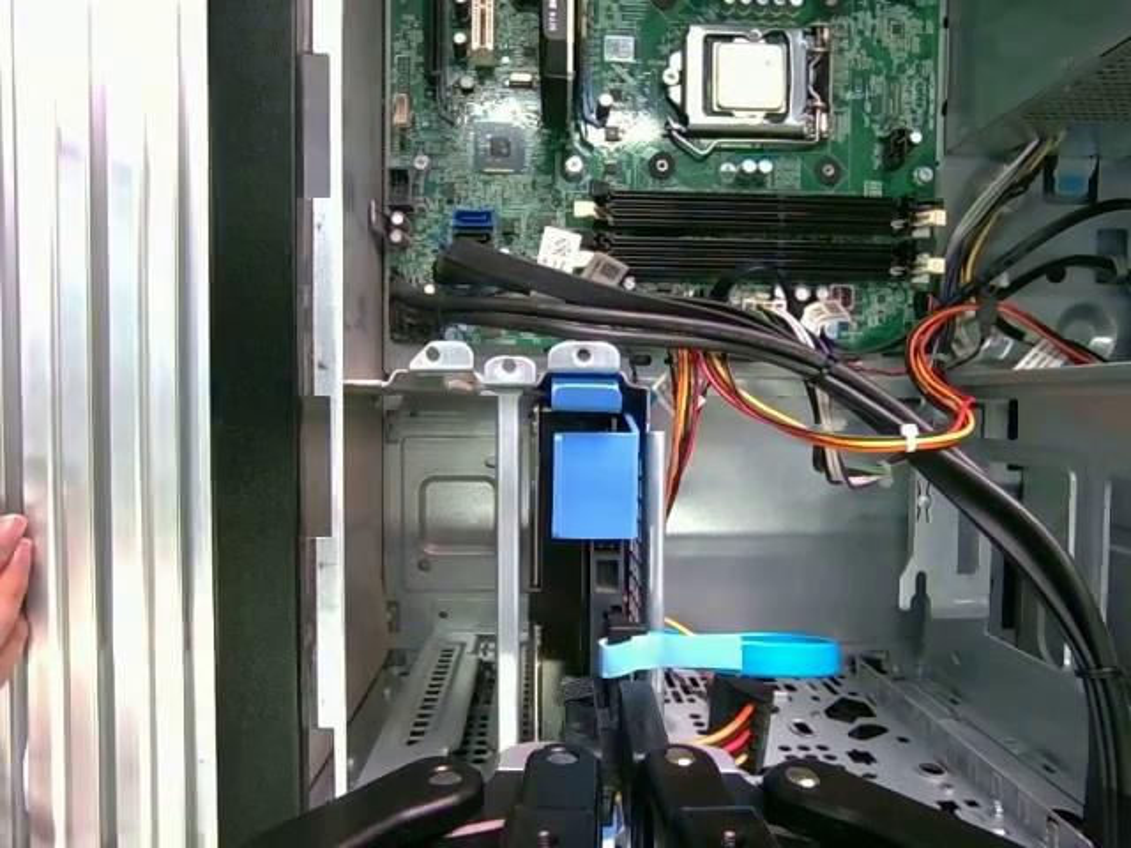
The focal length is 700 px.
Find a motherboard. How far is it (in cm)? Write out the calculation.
Pixel: (732, 149)
Endpoints: (389, 174), (933, 174)
Size in pixels = 933 - 389 = 544 px
Actual size ≈ 24.0 cm
Depth = focal length × actual size / size in pixels = 700 × 24.0 / 544 = 30.9 cm
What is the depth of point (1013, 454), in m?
0.262
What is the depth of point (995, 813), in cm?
21.3
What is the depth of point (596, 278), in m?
0.253
